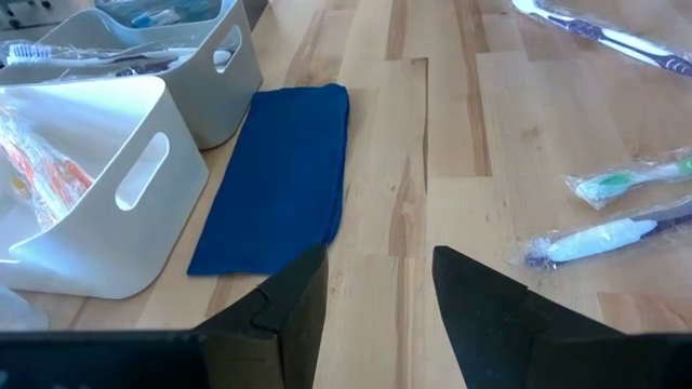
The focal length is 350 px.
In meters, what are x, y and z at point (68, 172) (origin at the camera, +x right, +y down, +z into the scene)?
(-0.205, -0.018, 0.253)

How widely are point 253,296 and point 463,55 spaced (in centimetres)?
32.9

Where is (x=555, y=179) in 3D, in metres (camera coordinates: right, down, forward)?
(0.135, -0.012, 0.227)

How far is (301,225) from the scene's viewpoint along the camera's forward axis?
237 millimetres

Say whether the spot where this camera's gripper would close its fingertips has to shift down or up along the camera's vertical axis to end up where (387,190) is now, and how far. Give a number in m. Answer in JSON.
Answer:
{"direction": "up", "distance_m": 0.024}

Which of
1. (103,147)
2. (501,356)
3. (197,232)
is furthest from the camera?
(103,147)

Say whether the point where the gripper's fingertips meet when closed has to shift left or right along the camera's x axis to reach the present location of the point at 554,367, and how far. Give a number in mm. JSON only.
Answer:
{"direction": "right", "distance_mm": 22}

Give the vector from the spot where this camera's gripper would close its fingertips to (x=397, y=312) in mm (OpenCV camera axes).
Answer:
(16, 44, 83)

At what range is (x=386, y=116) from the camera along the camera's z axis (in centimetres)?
29.6

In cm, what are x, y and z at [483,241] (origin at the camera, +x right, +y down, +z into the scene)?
(8.1, 2.6, 20.9)

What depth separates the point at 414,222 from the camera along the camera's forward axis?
0.226 m

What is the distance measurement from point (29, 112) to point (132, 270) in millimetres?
174

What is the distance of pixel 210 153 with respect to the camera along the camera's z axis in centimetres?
30.4

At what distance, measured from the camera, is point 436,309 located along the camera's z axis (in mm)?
189

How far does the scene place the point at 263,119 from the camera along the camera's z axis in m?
0.318

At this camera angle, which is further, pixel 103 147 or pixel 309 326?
pixel 103 147

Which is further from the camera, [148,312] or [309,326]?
[148,312]

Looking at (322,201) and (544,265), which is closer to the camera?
(544,265)

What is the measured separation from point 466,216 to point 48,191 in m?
0.277

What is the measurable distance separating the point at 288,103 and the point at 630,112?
27.3cm

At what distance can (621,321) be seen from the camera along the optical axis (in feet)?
0.556

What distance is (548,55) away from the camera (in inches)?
12.17

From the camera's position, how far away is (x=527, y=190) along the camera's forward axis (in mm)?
226

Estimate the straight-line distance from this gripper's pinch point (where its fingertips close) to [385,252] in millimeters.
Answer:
109

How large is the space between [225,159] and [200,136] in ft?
0.090

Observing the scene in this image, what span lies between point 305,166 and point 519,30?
0.840 ft

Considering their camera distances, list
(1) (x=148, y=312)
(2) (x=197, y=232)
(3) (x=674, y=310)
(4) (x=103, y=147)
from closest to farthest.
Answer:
(3) (x=674, y=310)
(1) (x=148, y=312)
(2) (x=197, y=232)
(4) (x=103, y=147)
